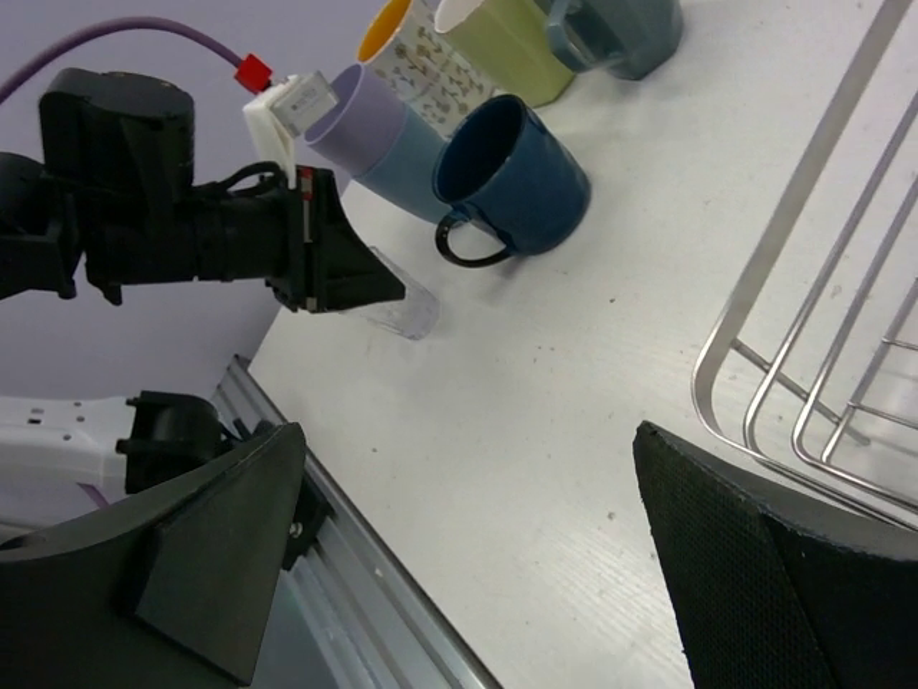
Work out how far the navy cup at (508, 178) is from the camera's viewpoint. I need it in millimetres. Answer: 368
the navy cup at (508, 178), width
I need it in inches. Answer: 4.4
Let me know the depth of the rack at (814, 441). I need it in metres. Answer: 0.254
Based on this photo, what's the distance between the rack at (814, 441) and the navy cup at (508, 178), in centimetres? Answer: 23.2
